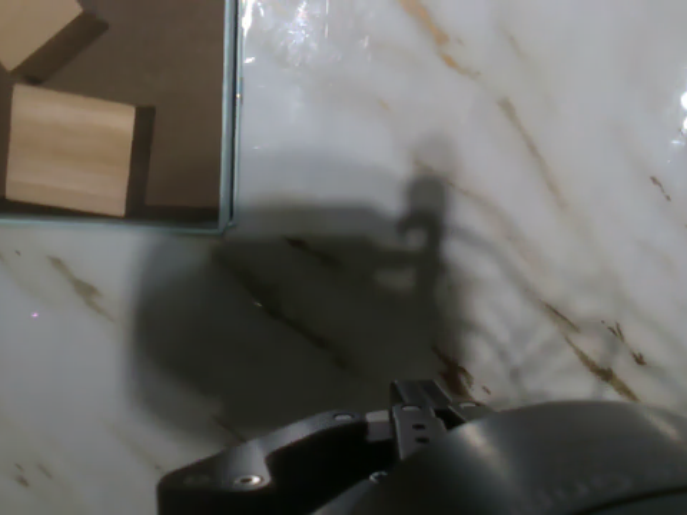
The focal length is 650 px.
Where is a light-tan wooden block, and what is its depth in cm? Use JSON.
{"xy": [79, 155], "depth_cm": 33.1}
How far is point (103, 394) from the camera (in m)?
0.431
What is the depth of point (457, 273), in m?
0.428
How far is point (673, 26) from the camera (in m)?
0.399
